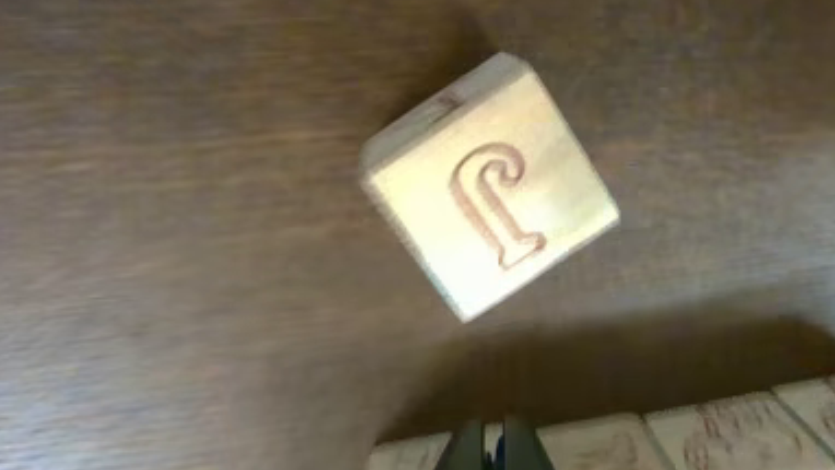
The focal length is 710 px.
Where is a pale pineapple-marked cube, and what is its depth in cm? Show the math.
Pixel: (481, 180)
Opposite edges: (405, 239), (568, 130)
Span in the image = √((568 - 405)² + (239 - 130)²) = 196 px
Real span ≈ 3.1 cm
Depth = focal length × real span / span in the image = 710 × 3.1 / 196 = 11.2 cm
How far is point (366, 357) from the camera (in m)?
0.149
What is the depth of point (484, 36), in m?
0.135
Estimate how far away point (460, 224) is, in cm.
11.2
